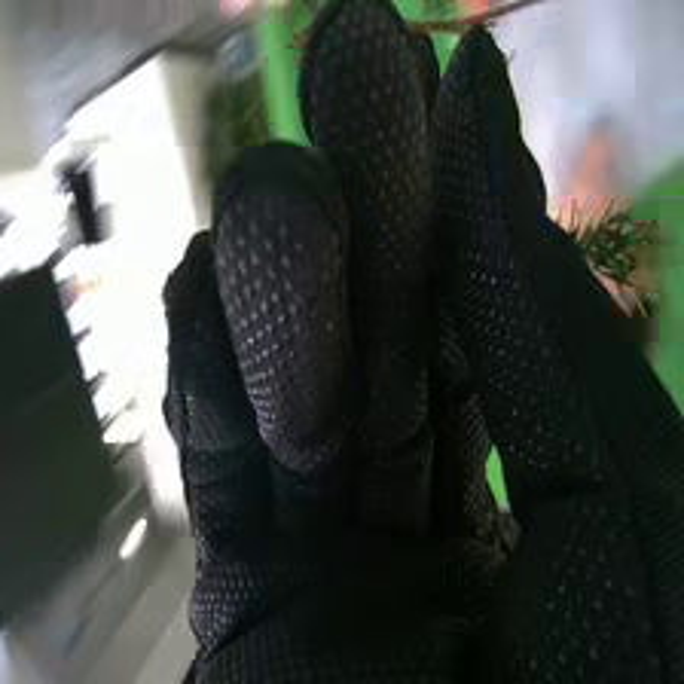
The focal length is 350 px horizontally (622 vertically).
Does the spot at (38, 380) sit beyond the 100 centimeters mark from the camera? -> No.
How far does the spot at (62, 511) lie from the point of view of this shot? -> Estimated at 73 centimeters.
the depth at the spot at (502, 32)? -> Estimated at 69 centimeters.
Estimate the real-world distance between the spot at (502, 32) and the spot at (29, 465). -> I'd say 106 centimeters.
If I'm looking through this camera, how far away is the spot at (29, 465)? -> Its depth is about 68 centimeters.
The spot at (612, 90) closer than 50 centimeters to the lens? -> No.
farther from camera: the spot at (16, 349) or the spot at (291, 584)? -> The spot at (16, 349), it's more distant.
Distance from the spot at (16, 349) to the spot at (291, 584)? -> 89 centimeters or so.
